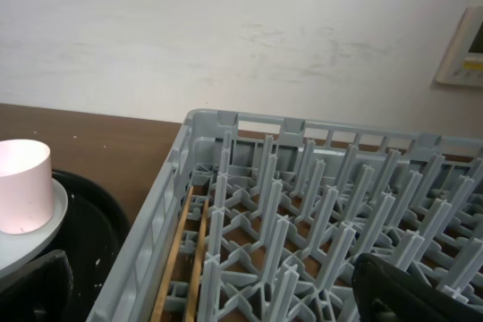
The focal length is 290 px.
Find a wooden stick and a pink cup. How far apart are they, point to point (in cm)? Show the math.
Wooden stick: at (163, 289), depth ≈ 25.4 cm
Pink cup: at (6, 166), depth ≈ 32.0 cm
Gap in the image plane ≈ 21.3 cm
Depth gap = 32.0 - 25.4 = 6.6 cm
Distance = sqrt(gap in the image plane^2 + depth gap^2) = sqrt(21.3^2 + 6.6^2) = 22.3 cm
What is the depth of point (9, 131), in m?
0.549
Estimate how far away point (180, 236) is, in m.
0.312
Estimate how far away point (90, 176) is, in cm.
43.6
